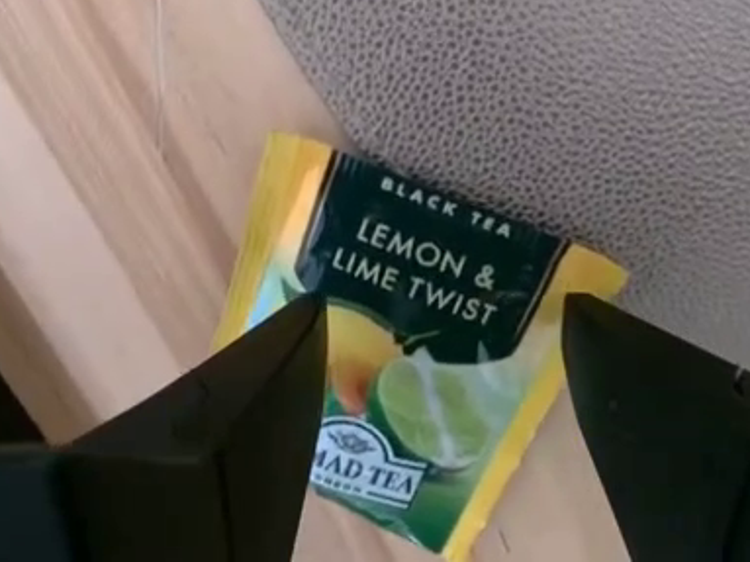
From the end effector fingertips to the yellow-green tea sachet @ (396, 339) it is 10 millimetres.
